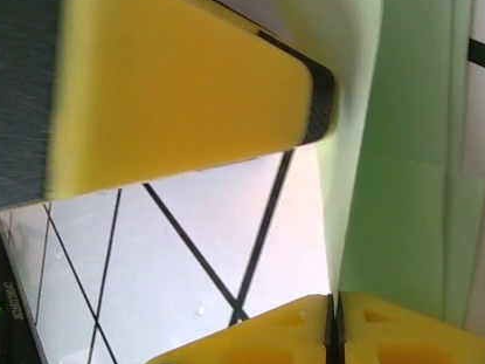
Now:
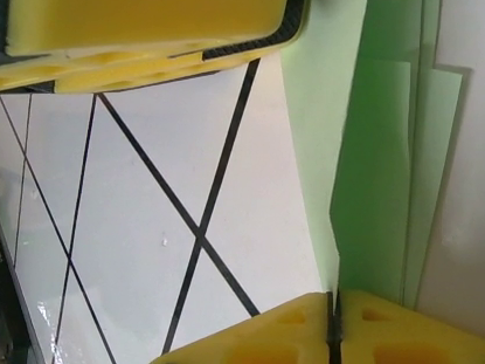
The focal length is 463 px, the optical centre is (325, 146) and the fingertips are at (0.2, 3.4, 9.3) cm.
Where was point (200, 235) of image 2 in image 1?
[237, 308]
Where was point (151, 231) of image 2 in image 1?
[185, 299]
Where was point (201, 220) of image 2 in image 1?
[238, 293]
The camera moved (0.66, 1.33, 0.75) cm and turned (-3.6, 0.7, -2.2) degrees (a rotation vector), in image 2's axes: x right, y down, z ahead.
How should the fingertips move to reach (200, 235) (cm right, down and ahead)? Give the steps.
Match in image 1: (237, 308)
Lens distortion: small
With the camera's turn undone = (237, 308) rotated by (3.6, -0.7, 2.2) degrees = (227, 273)
Shift in y = 273 - 235 = 38 px
Pixels from centre = 273 - 146 = 127 px
Depth = (focal length * move down - pixels from centre * move ahead) / shift = (463 * 1.33 - 127 * 0.75) / 38 = (615.79 - 95.25) / 38 = 520.54 / 38 = 13.7 cm
Right of the camera = (x - centre x) * depth / focal length = (200 - 325) * 13.7 / 463 = -3.7 cm
Down from the camera = (y - centre y) * depth / focal length = (235 - 146) * 13.7 / 463 = 2.6 cm
Offset = (right, down, depth) - fingertips = (-3.7, 2.6, 13.7) - (0.2, 3.4, 9.3) = (-3.9, -0.8, 4.4) cm
Between the fingers? no
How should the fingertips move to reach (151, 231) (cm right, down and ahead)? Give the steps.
Match in image 1: (185, 299)
Lens distortion: small
With the camera's turn undone = (185, 299) rotated by (3.6, -0.7, 2.2) degrees = (176, 262)
Shift in y = 262 - 231 = 31 px
Pixels from centre = 262 - 146 = 116 px
Depth = (focal length * move down - pixels from centre * move ahead) / shift = (463 * 1.33 - 116 * 0.75) / 31 = (615.79 - 87) / 31 = 528.79 / 31 = 17.1 cm
Right of the camera = (x - centre x) * depth / focal length = (151 - 325) * 17.1 / 463 = -6.4 cm
Down from the camera = (y - centre y) * depth / focal length = (231 - 146) * 17.1 / 463 = 3.1 cm
Offset = (right, down, depth) - fingertips = (-6.4, 3.1, 17.1) - (0.2, 3.4, 9.3) = (-6.6, -0.3, 7.8) cm
Between the fingers? no
